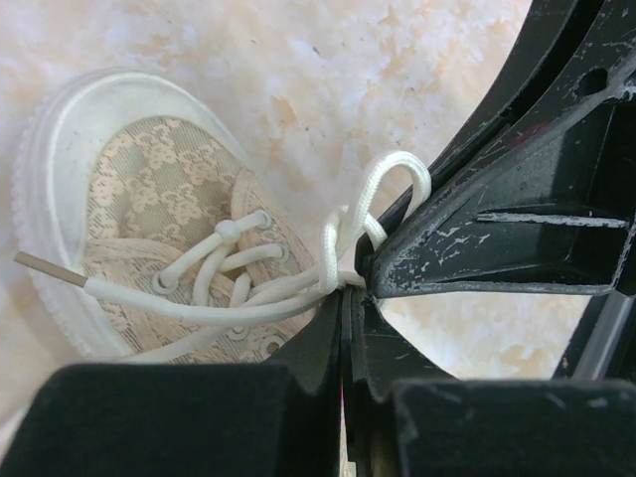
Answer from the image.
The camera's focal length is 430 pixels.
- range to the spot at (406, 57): 33 centimetres
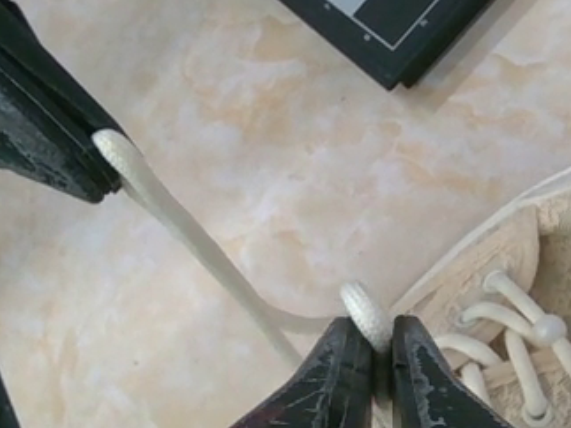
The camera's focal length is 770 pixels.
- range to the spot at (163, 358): 38 centimetres
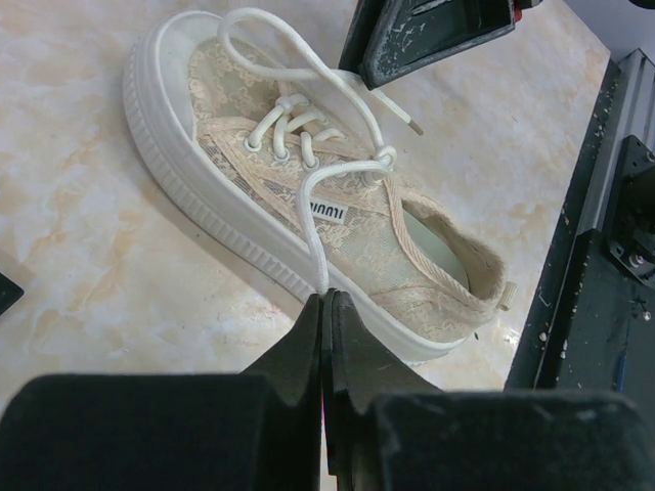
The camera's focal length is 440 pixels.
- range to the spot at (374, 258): 22 centimetres
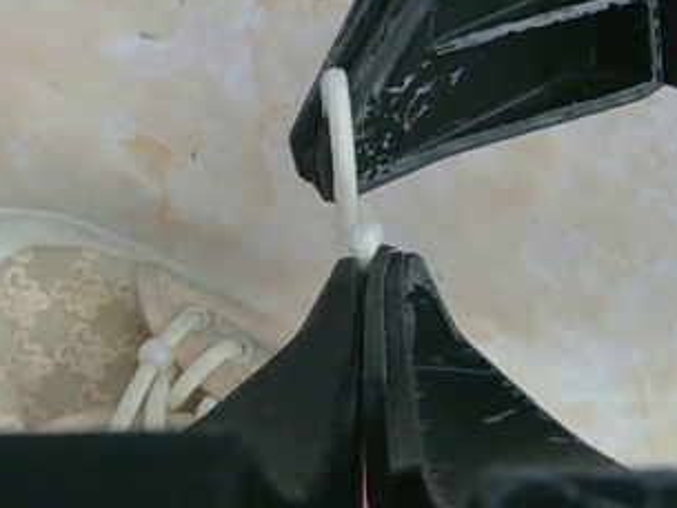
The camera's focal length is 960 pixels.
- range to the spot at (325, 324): 11 centimetres
